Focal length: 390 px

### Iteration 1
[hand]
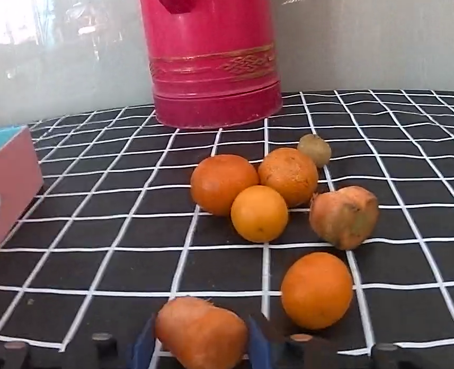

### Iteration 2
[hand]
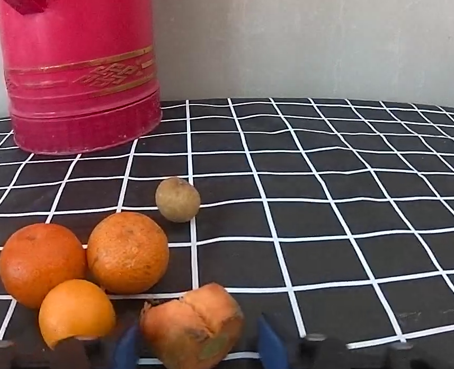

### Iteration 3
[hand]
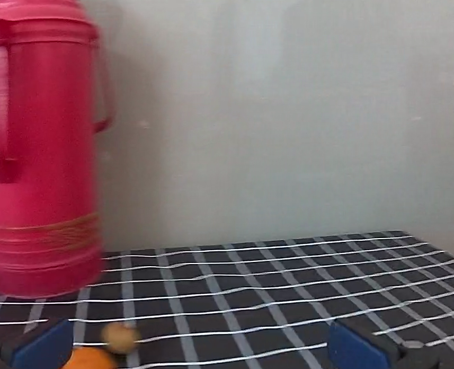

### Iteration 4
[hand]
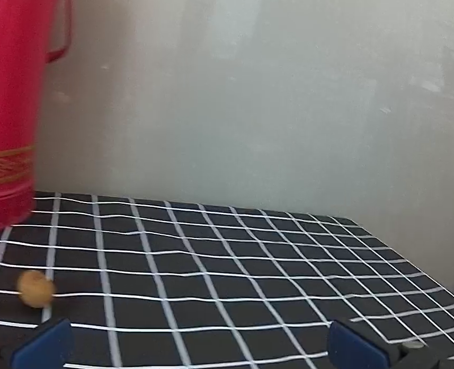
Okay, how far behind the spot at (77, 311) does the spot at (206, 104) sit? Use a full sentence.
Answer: From the camera, the spot at (206, 104) is more distant than the spot at (77, 311) by 26.5 centimetres.
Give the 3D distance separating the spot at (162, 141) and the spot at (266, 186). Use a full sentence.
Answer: The direct distance between the spot at (162, 141) and the spot at (266, 186) works out to 17.5 centimetres.
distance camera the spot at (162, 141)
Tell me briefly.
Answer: The spot at (162, 141) sits 51.5 centimetres from the camera.
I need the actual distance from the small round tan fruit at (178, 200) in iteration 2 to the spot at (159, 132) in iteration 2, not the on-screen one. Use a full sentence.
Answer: The 3D distance between the small round tan fruit at (178, 200) in iteration 2 and the spot at (159, 132) in iteration 2 comes to 14.8 centimetres.
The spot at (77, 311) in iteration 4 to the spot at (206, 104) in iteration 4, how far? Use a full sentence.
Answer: The 3D distance between the spot at (77, 311) in iteration 4 and the spot at (206, 104) in iteration 4 comes to 34.1 centimetres.
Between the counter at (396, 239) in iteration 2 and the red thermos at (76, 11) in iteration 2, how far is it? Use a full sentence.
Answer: The straight-line distance between the red thermos at (76, 11) in iteration 2 and the counter at (396, 239) in iteration 2 is 28.0 centimetres.
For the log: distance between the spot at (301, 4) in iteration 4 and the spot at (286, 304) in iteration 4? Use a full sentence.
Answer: Measured point to point, the spot at (301, 4) in iteration 4 and the spot at (286, 304) in iteration 4 are 42.0 centimetres apart.
